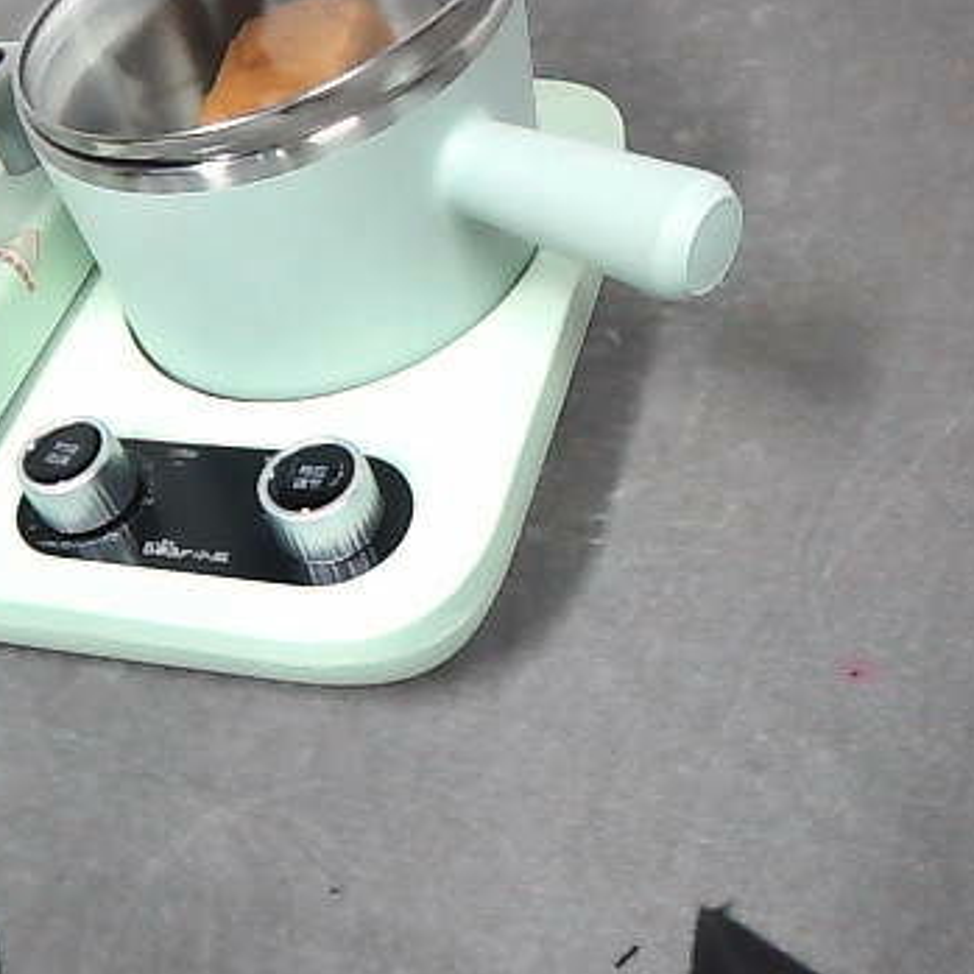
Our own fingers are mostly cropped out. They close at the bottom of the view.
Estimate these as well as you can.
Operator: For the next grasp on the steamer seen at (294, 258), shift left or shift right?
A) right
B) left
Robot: B)
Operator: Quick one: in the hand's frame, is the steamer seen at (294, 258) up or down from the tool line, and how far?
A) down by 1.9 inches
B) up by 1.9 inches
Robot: B)
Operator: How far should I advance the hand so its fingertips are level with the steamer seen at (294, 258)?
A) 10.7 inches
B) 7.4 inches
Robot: A)
